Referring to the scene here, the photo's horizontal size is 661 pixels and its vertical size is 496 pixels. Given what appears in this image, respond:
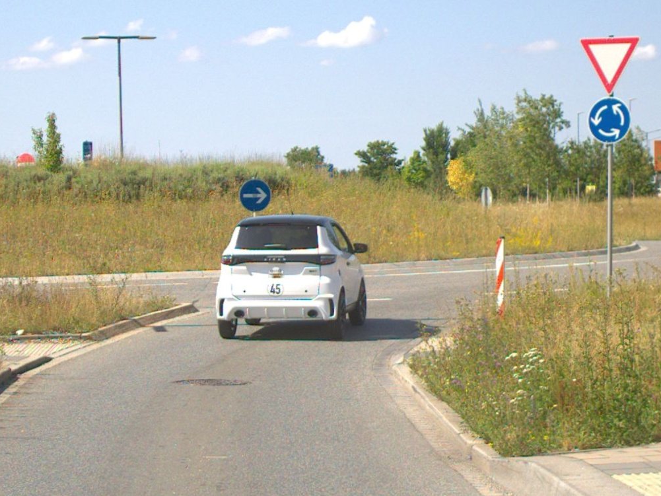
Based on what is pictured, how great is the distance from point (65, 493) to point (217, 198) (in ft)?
109

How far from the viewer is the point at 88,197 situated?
44623 mm

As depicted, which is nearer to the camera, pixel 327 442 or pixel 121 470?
pixel 121 470

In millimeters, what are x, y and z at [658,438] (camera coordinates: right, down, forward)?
(2113, 1219, 14661)

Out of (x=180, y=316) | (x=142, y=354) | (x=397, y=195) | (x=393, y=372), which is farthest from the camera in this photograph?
(x=397, y=195)

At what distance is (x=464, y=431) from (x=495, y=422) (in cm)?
120

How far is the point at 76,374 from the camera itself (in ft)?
73.1

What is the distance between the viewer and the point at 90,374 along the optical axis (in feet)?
73.0

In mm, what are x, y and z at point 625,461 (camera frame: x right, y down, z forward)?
(1747, 1265, 13521)

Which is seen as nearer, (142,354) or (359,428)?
(359,428)

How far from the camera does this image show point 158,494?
13517mm

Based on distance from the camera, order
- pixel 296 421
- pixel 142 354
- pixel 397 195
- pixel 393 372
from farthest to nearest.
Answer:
pixel 397 195
pixel 142 354
pixel 393 372
pixel 296 421

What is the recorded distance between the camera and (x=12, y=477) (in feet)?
46.9

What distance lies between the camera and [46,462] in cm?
1519

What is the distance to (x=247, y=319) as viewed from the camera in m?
27.0

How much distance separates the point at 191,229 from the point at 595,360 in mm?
28424

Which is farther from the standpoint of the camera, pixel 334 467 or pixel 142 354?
pixel 142 354

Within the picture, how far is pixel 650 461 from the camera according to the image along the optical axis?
1353 cm

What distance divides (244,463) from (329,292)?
38.1 feet

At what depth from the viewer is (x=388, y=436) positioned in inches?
675

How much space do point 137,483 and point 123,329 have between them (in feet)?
43.5

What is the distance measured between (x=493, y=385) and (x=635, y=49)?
1294cm

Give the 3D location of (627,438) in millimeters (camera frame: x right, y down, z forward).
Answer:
(1917, 1221, 14704)
